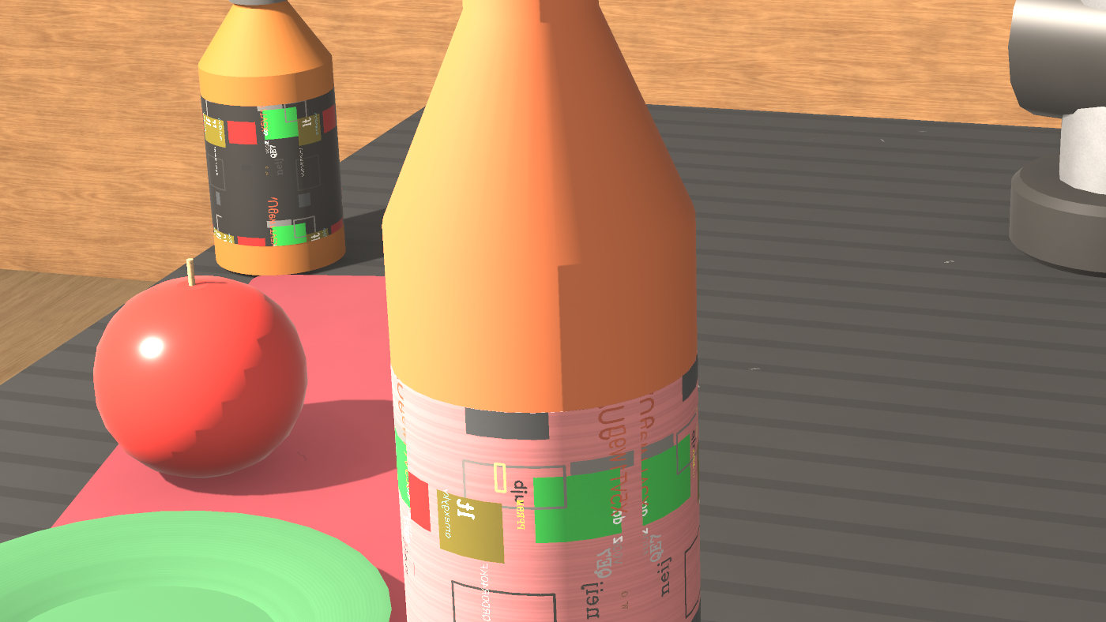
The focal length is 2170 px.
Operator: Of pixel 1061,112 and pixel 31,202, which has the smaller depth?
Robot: Pixel 1061,112.
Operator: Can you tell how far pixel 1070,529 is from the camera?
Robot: ~777 millimeters.
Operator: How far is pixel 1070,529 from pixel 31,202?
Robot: ~3342 millimeters.
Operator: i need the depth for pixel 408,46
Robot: ~3575 millimeters.
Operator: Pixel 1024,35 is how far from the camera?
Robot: ~1019 millimeters.
